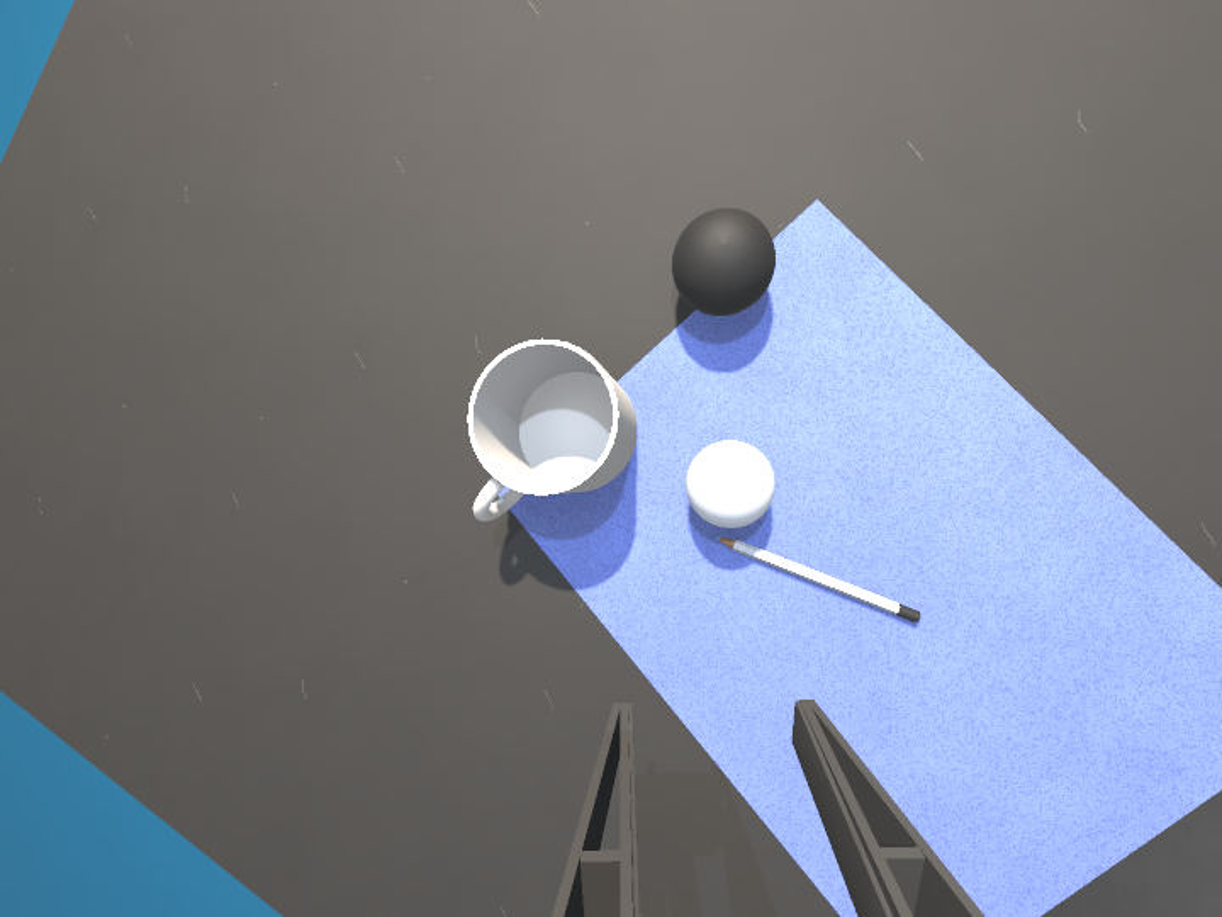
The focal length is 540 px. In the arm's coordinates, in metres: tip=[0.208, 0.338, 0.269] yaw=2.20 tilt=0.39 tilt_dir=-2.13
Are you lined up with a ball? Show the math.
Ball: pixel (730, 484)
Where the gripper would land: (709, 547)
Gap right in the image ~ 0.015 m
Gap up in the image ~ 0.044 m
Image right, in the arm's axes = (cos(yaw), sin(yaw)) = (cos(2.20), sin(2.20)) = (-0.589, 0.808)
Image up, in the arm's axes = (-sin(yaw), cos(yaw)) = (-0.808, -0.589)
Move = gap right * image right + gap up * image up = 0.015 * (-0.589, 0.808) + 0.044 * (-0.808, -0.589) = (-0.044, -0.014) m
New position = tip + move = (0.208, 0.338) + (-0.044, -0.014) = (0.164, 0.324) m
Length of the move = sqrt((-0.044)**2 + (-0.014)**2) = 0.046 m
Lined up (within 0.02 m)? 0.046 >= 0.02, so no
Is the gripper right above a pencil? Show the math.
Pencil: pixel (824, 579)
Where the gripper would land: (709, 547)
Gap right in the image ~ 0.074 m
Gap up in the image ~ -0.022 m
Image right, in the arm's axes = (cos(yaw), sin(yaw)) = (cos(2.20), sin(2.20)) = (-0.589, 0.808)
Image up, in the arm's axes = (-sin(yaw), cos(yaw)) = (-0.808, -0.589)
Move = gap right * image right + gap up * image up = 0.074 * (-0.589, 0.808) + (-0.022) * (-0.808, -0.589) = (-0.026, 0.073) m
New position = tip + move = (0.208, 0.338) + (-0.026, 0.073) = (0.182, 0.411) m
Length of the move = sqrt((-0.026)**2 + 0.073**2) = 0.077 m
Lined up (within 0.02 m)? 0.077 >= 0.02, so no
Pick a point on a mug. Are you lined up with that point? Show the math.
Mug: pixel (547, 425)
Where the gripper would land: (709, 547)
Gap right in the image ~ -0.115 m
Gap up in the image ~ 0.091 m
Image right, in the arm's axes = (cos(yaw), sin(yaw)) = (cos(2.20), sin(2.20)) = (-0.589, 0.808)
Image up, in the arm's axes = (-sin(yaw), cos(yaw)) = (-0.808, -0.589)
Move = gap right * image right + gap up * image up = -0.115 * (-0.589, 0.808) + 0.091 * (-0.808, -0.589) = (-0.006, -0.147) m
New position = tip + move = (0.208, 0.338) + (-0.006, -0.147) = (0.202, 0.191) m
Length of the move = sqrt((-0.006)**2 + (-0.147)**2) = 0.147 m
Lined up (within 0.02 m)? 0.147 >= 0.02, so no
